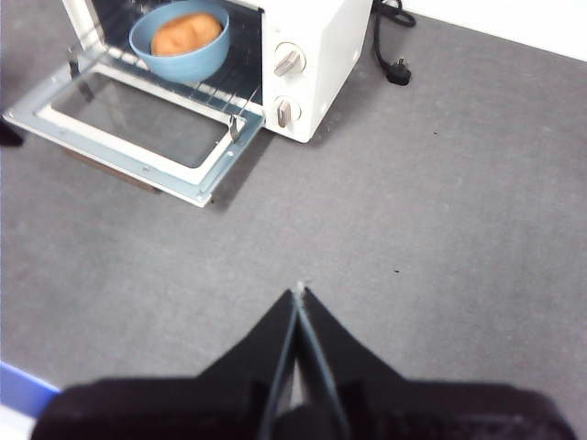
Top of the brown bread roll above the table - 14.4 cm.
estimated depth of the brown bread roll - 48.9 cm.
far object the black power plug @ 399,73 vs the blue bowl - The black power plug.
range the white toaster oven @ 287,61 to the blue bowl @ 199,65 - 11.2 cm.
